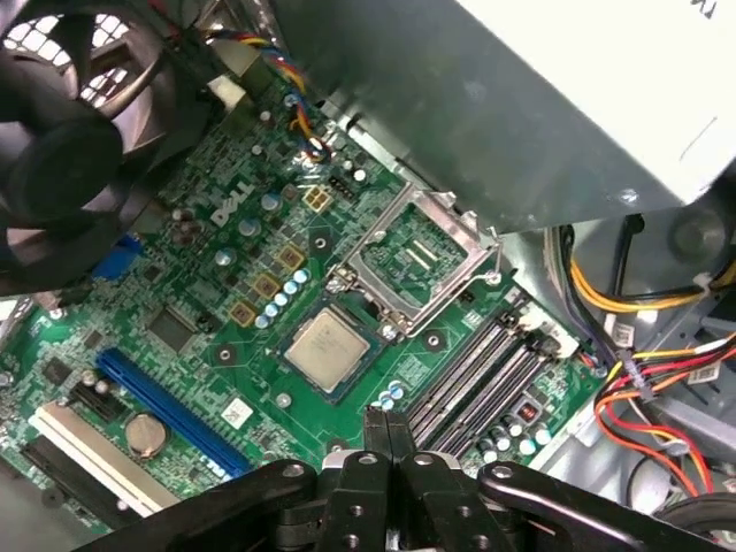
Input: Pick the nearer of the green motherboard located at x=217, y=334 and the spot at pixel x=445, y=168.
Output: spot at pixel x=445, y=168
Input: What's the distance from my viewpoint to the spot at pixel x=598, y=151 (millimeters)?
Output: 93
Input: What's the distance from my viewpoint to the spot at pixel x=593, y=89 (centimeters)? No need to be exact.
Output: 9
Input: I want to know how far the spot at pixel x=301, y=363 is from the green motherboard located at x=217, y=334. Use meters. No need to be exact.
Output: 0.05
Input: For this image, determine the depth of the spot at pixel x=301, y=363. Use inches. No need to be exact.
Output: 9
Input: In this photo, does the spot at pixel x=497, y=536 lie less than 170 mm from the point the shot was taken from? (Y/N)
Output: Y.
